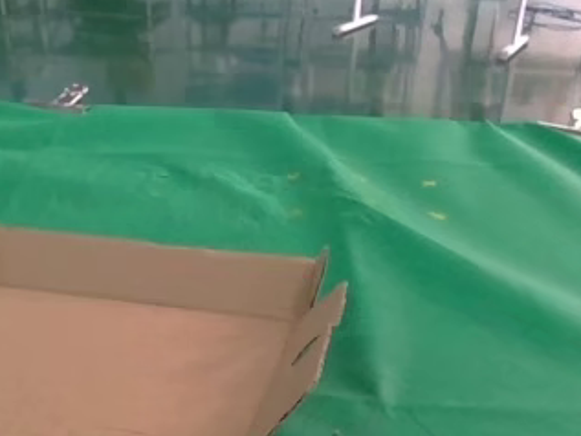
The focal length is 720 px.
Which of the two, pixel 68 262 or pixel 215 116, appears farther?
pixel 215 116

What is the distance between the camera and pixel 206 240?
1.653 ft

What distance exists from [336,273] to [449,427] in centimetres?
14.6

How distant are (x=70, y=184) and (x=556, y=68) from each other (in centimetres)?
311.0

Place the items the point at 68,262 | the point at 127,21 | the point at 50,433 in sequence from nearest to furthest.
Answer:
the point at 50,433 → the point at 68,262 → the point at 127,21

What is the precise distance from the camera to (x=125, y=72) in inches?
126.47

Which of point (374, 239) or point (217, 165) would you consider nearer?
point (374, 239)

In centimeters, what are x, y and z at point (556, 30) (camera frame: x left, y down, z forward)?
(-132.6, -93.3, 376.1)

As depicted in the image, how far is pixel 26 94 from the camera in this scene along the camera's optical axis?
2.98 meters

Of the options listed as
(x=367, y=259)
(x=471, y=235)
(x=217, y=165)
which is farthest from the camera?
(x=217, y=165)

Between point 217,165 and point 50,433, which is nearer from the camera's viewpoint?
point 50,433

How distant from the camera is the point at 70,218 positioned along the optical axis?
20.66 inches

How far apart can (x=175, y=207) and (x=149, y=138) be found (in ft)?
0.48

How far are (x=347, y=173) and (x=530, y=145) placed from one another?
188 mm

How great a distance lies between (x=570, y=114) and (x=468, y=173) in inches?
96.68

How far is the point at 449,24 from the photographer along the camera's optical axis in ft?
12.60

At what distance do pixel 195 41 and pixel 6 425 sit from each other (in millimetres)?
3432

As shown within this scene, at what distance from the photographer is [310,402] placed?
14.15 inches

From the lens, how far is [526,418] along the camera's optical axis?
35.6 cm

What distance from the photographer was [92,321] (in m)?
0.40

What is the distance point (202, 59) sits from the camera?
3363mm

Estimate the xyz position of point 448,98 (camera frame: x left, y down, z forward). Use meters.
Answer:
(-0.631, -0.478, 2.991)

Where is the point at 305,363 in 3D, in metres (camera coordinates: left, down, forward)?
(-0.006, 0.066, 0.320)
